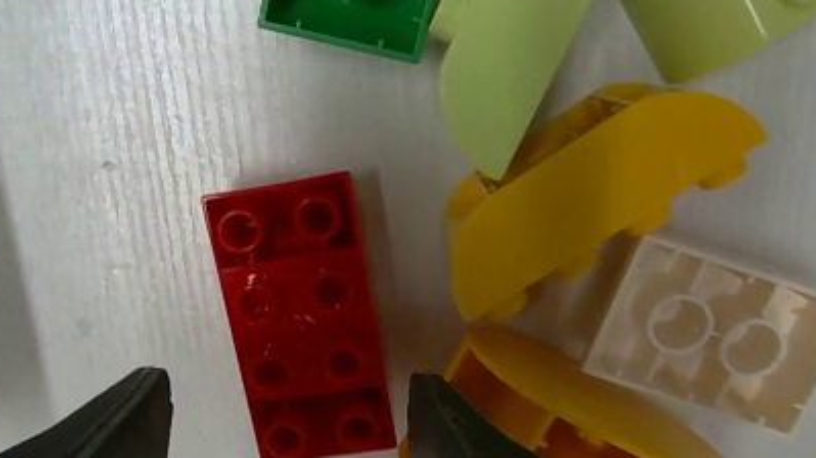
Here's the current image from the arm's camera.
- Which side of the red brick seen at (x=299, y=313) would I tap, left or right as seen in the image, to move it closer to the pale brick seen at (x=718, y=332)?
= left
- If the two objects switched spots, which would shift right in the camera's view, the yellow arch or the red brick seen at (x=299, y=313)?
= the red brick
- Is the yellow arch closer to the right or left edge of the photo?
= right
